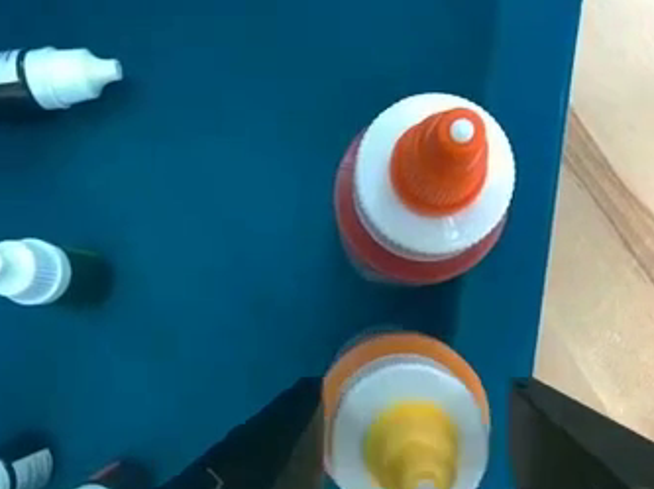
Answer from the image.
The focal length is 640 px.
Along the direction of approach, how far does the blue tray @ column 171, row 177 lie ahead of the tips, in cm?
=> Around 11.0 centimetres forward.
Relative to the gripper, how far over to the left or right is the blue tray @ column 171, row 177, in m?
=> About 0.074 metres to the left.
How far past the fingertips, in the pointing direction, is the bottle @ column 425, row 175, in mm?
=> 6 millimetres forward.
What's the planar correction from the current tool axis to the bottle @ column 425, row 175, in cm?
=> Move the gripper 0.2 centimetres to the left and 3.9 centimetres up.
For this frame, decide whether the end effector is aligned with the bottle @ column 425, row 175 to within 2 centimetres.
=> nope
